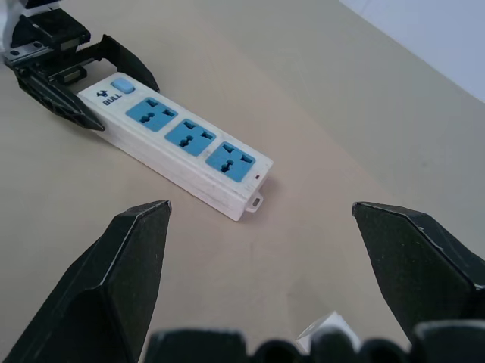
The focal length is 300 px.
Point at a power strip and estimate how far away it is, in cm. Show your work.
Position in the image: (223, 172)
Edge pixels: (156, 171), (191, 113)
Size in the image = √((191 − 156)² + (171 − 113)²) = 68 px
Actual size ≈ 6.4 cm
Distance = focal length × actual size / size in the image = 300 × 6.4 / 68 = 28.2 cm
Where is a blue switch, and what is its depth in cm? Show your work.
Position in the image: (122, 85)
Edge pixels: (115, 80), (132, 91)
Size in the image = √((132 − 115)² + (91 − 80)²) = 20 px
Actual size ≈ 2.0 cm
Distance = focal length × actual size / size in the image = 300 × 2.0 / 20 = 30.0 cm
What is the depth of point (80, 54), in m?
0.291
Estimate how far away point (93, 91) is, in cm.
26.6
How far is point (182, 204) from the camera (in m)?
0.261
